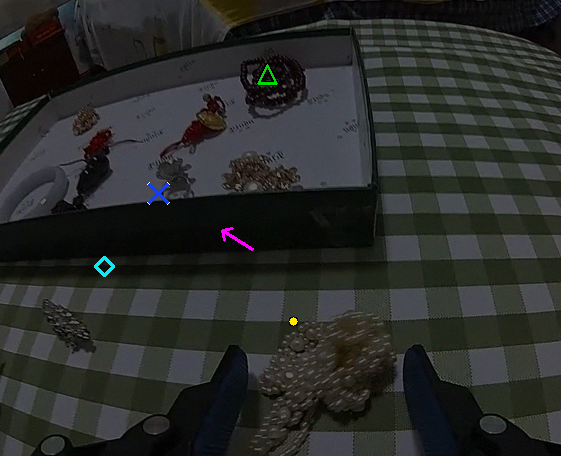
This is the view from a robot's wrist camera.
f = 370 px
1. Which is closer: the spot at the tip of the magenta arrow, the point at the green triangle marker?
The spot at the tip of the magenta arrow
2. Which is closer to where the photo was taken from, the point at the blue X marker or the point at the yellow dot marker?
The point at the yellow dot marker
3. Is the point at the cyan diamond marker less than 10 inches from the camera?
Yes
